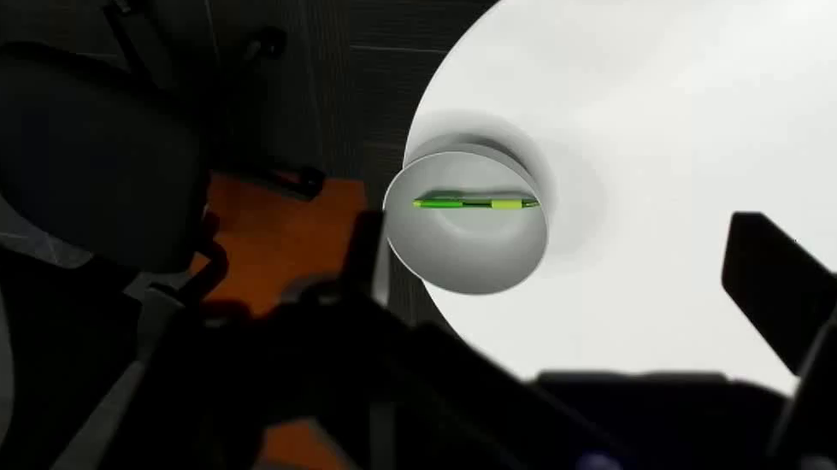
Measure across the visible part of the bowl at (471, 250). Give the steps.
True size: about 15.5 cm
Edges: (446, 148), (483, 293)
Size in the image = sqrt((483 - 446)^2 + (293 - 148)^2) = 150 px
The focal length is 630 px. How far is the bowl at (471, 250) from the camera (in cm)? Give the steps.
Distance from the camera = focal length * true size / size in the image = 630 * 15.5 / 150 = 65.1 cm
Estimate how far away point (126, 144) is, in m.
1.157
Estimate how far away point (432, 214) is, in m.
0.686
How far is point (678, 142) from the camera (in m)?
0.600
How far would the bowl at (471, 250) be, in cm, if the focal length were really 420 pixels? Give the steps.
Distance from the camera = focal length * true size / size in the image = 420 * 15.5 / 150 = 43.4 cm
